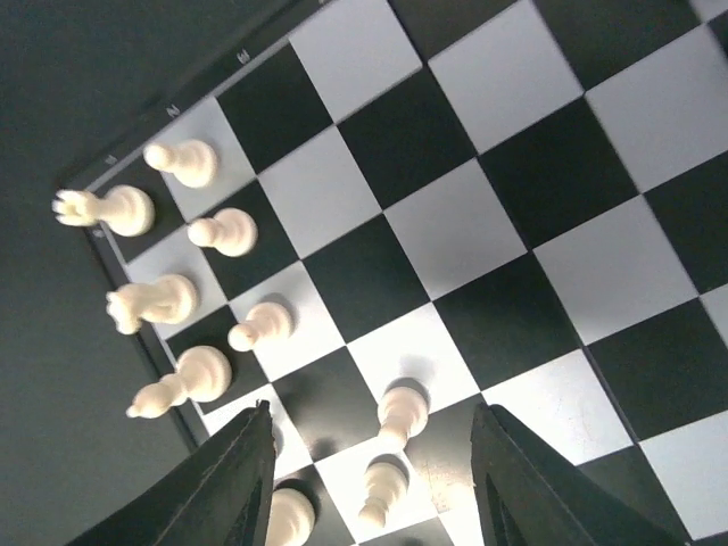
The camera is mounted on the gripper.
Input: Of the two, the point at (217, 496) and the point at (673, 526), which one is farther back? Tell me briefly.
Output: The point at (673, 526) is the farther one.
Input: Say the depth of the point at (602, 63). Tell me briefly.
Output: Close to 4.7 inches.
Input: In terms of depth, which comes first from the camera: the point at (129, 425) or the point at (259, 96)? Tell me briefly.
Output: That's the point at (259, 96).
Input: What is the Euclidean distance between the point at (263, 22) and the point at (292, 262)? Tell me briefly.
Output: About 3.1 inches, straight-line.
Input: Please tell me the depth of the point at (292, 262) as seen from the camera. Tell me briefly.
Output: Around 5.8 inches.
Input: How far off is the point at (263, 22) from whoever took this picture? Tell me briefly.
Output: That's 5.6 inches.
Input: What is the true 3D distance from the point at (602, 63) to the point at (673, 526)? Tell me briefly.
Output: I'd say 5.2 inches.
